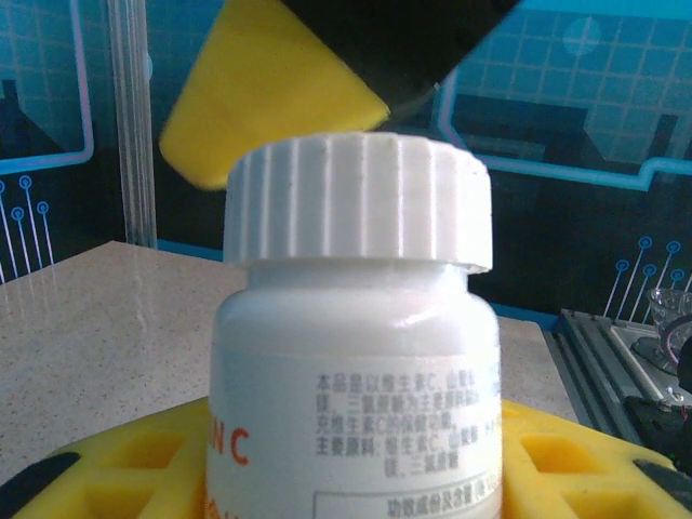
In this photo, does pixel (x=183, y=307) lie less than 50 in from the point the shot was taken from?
Yes.

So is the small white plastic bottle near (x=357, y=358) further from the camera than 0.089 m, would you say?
No.

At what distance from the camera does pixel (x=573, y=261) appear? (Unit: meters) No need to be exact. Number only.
0.62

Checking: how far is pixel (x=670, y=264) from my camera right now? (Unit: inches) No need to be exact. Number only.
23

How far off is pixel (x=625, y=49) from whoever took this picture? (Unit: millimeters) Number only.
527

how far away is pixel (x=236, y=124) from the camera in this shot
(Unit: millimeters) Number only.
108

